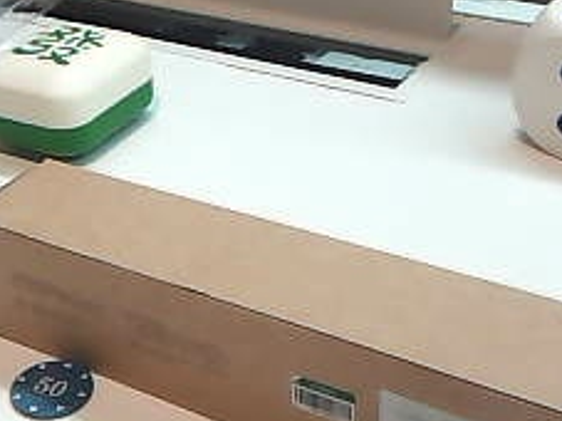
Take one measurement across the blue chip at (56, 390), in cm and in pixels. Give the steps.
Actual size ≈ 3.8 cm
Opposite edges: (11, 390), (92, 390)
Size in pixels = 92 − 11 = 81 px
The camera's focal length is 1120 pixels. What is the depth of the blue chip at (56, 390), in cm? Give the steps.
Depth = focal length × actual size / size in pixels = 1120 × 3.8 / 81 = 52.5 cm
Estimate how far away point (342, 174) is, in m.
0.667
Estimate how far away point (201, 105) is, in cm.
76.1
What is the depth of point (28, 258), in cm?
51.9
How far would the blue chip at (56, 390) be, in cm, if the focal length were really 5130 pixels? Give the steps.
Depth = focal length × actual size / size in pixels = 5130 × 3.8 / 81 = 240.7 cm
